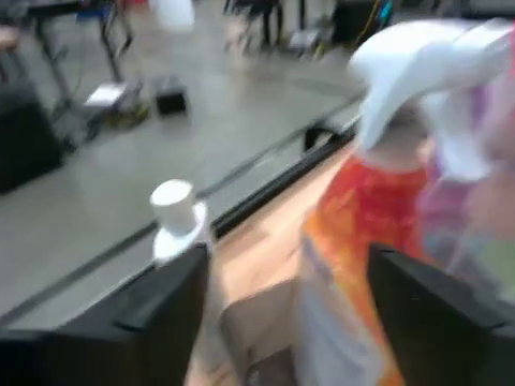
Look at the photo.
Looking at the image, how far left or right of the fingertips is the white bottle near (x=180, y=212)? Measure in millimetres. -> Maybe 63 millimetres to the left.
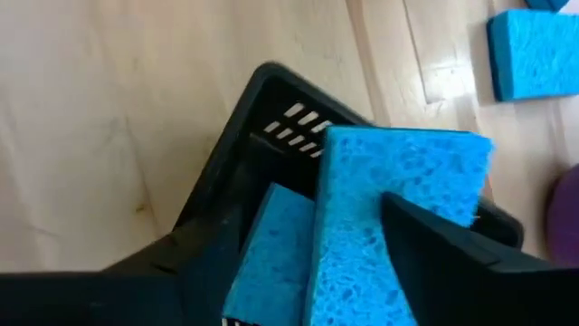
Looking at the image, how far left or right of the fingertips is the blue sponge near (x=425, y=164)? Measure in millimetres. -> Maybe 35 millimetres to the right.
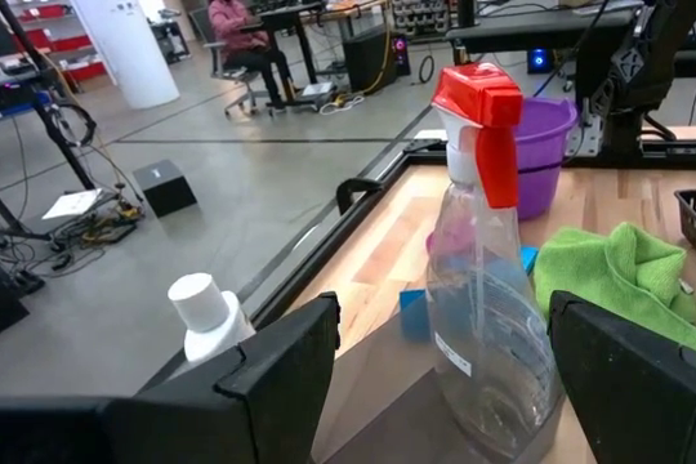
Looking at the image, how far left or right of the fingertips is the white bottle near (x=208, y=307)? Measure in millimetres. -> Maybe 134 millimetres to the left.
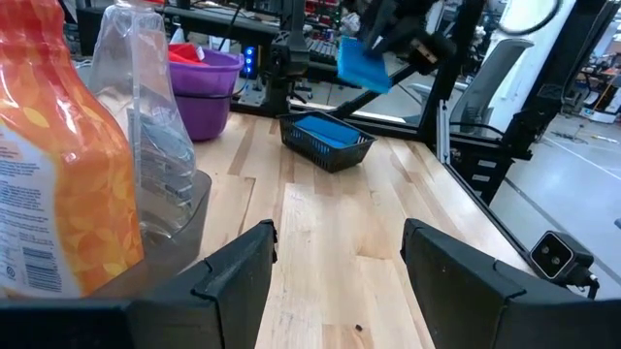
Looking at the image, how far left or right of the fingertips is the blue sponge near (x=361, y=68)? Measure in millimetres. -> Maybe 49 millimetres to the right.
